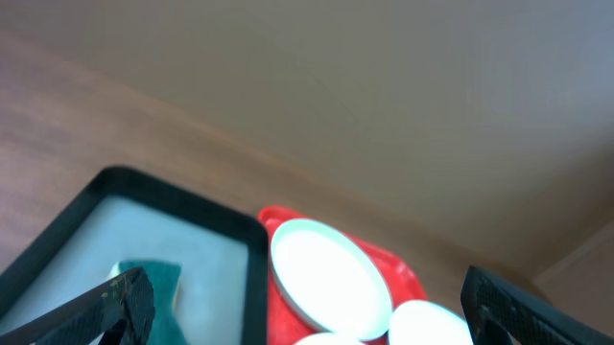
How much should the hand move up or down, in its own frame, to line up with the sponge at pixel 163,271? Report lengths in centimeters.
Go 12.1 cm down.
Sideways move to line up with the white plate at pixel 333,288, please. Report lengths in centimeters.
3.4 cm right, roughly.
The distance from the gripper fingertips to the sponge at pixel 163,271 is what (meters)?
approx 0.217 m
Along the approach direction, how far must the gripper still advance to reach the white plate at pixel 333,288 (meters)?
I'd say 0.231 m.
